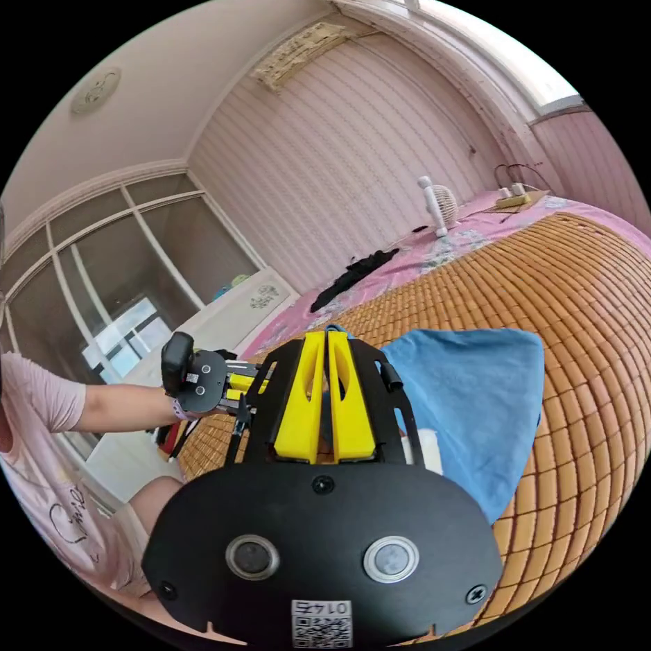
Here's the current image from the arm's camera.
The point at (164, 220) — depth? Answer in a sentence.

The photo places the point at (164, 220) at a depth of 1.7 meters.

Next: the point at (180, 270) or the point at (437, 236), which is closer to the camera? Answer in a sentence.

Out of the point at (180, 270) and the point at (437, 236), closest to the camera is the point at (437, 236).

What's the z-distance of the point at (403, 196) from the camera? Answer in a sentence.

The photo places the point at (403, 196) at a depth of 1.5 meters.

